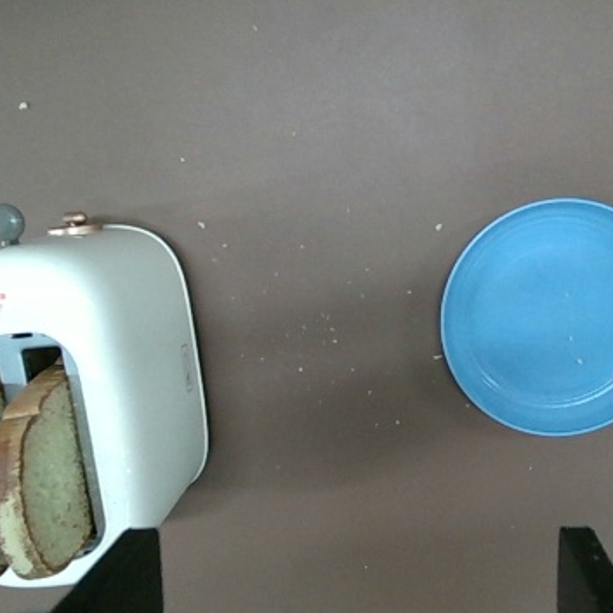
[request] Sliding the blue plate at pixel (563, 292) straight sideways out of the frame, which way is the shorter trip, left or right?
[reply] right
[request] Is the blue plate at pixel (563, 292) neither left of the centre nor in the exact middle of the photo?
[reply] yes
